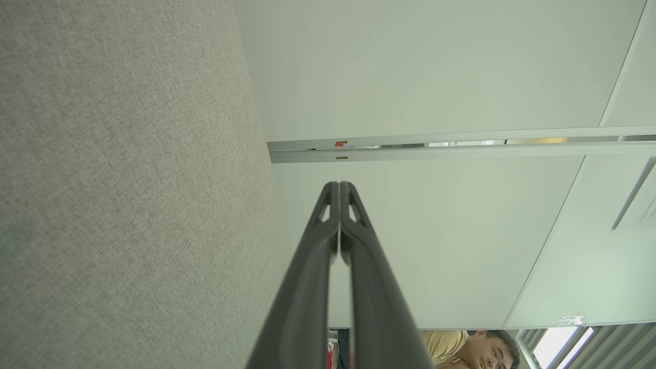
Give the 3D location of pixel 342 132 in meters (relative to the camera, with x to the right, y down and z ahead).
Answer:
(0.039, -0.131, 0.745)

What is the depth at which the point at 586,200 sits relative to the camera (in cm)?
83.5

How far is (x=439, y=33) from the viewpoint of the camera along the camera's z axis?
60.0 cm

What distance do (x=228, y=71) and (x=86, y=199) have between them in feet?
0.720

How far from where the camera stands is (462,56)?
62.4 cm

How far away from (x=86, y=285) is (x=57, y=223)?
0.132 feet

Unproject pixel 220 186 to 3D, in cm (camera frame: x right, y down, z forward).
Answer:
(-11.6, 1.1, 26.7)

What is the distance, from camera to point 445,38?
1.988 ft

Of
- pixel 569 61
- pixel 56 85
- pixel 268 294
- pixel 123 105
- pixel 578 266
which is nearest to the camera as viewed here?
pixel 56 85

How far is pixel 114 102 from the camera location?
0.151 m

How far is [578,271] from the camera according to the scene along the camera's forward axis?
3.311 feet

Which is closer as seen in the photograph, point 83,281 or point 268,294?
point 83,281

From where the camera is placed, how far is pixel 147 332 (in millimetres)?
171

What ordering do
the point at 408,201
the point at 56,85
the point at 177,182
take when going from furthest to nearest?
the point at 408,201 → the point at 177,182 → the point at 56,85

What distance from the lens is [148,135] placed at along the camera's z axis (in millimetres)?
176

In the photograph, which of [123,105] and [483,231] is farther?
[483,231]

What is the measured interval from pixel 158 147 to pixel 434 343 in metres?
1.544

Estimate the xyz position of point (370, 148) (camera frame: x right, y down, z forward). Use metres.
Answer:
(0.129, -0.087, 0.772)

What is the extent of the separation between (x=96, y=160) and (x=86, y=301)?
0.264 ft

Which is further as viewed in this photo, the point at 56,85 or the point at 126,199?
the point at 126,199

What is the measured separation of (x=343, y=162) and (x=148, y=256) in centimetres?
65.7

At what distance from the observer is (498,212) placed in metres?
0.876

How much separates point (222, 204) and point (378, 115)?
0.554m
